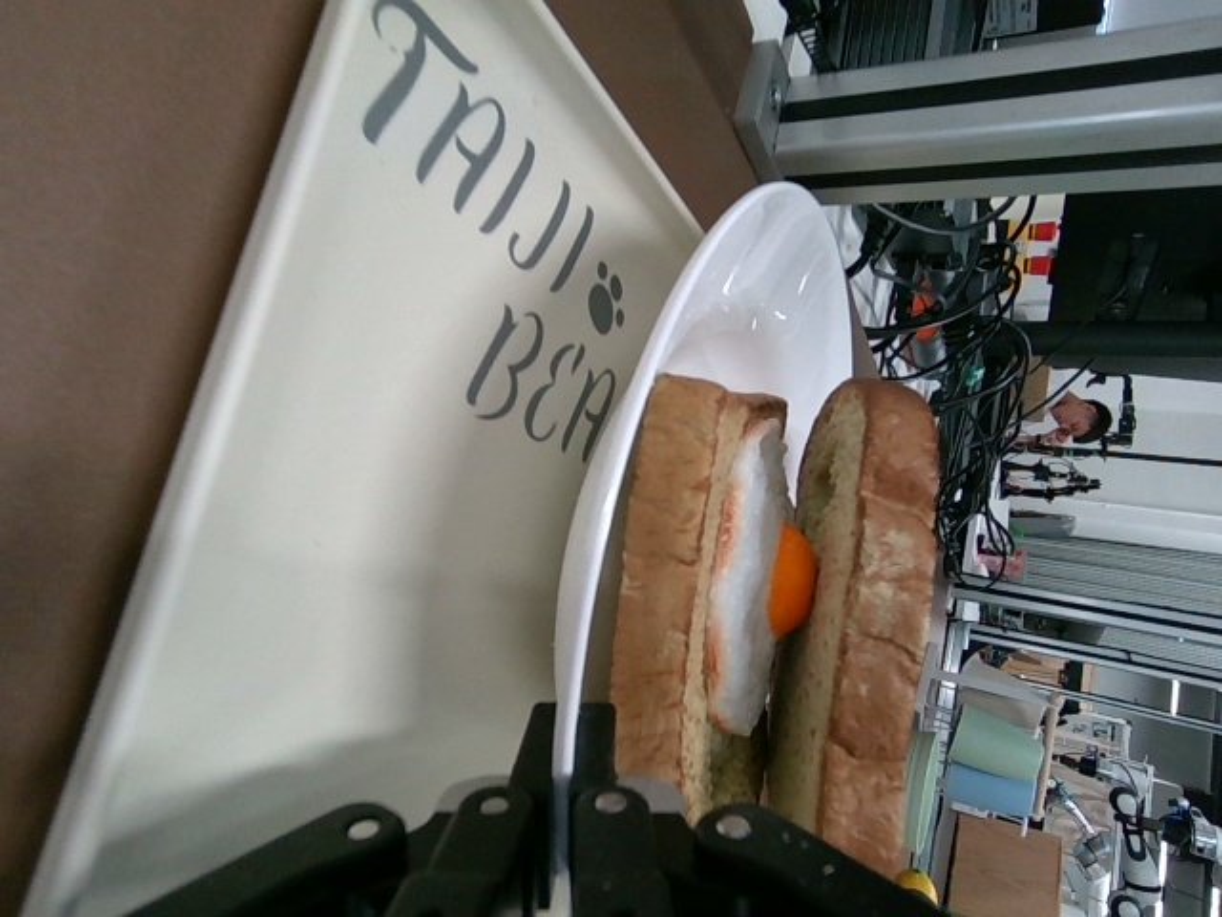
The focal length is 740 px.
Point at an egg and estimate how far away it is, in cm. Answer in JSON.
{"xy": [760, 591], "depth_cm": 18.6}
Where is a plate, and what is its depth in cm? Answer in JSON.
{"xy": [753, 319], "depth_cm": 22.1}
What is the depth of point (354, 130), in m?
0.131
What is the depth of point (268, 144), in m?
0.120
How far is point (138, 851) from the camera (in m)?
0.111
